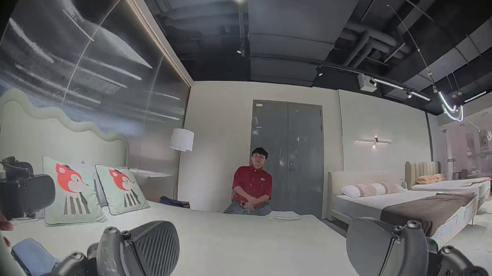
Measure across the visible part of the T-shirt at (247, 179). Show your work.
Real size ≈ 48.1 cm
Edge pixels: (234, 175), (271, 187)
Size in the image = √((271 - 234)² + (187 - 175)²) = 39 px
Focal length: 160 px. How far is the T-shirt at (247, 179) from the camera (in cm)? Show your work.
Distance from the camera = focal length × real size / size in the image = 160 × 48.1 / 39 = 197.3 cm
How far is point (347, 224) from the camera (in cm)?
213.2
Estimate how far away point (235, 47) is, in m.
3.301
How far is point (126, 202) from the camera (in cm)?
85.9
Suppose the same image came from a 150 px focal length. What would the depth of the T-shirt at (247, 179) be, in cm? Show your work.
Distance from the camera = focal length × real size / size in the image = 150 × 48.1 / 39 = 185.0 cm
